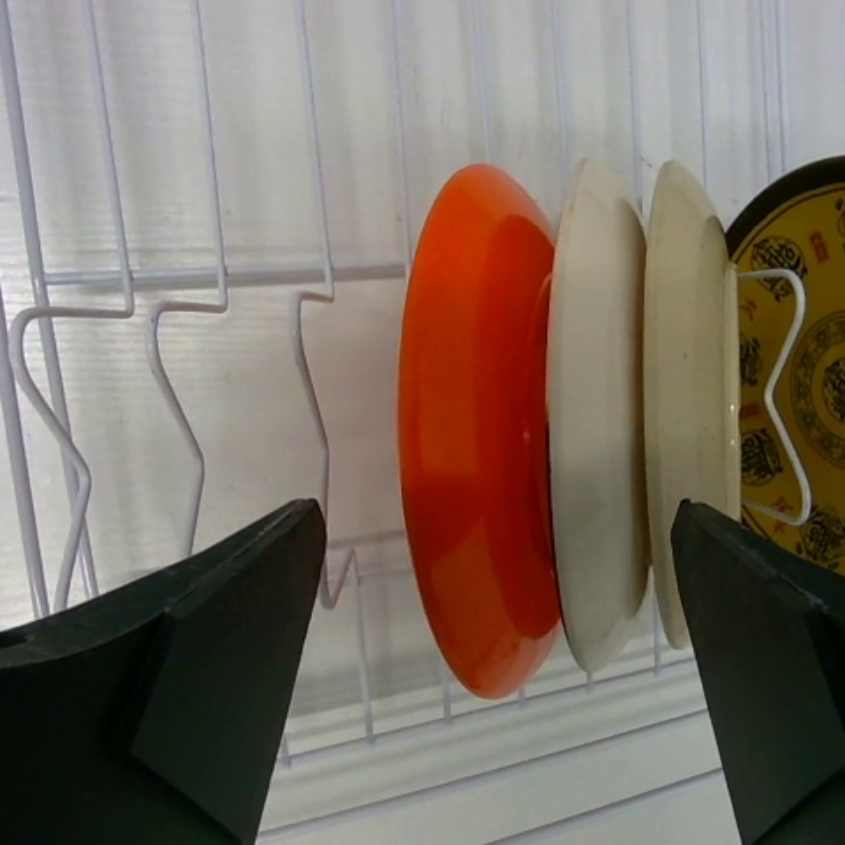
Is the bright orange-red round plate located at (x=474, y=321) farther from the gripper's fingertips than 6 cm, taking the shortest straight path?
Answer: no
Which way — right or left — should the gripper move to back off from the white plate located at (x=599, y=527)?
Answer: left
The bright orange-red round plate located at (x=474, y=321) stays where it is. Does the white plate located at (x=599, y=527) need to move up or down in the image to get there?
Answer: up
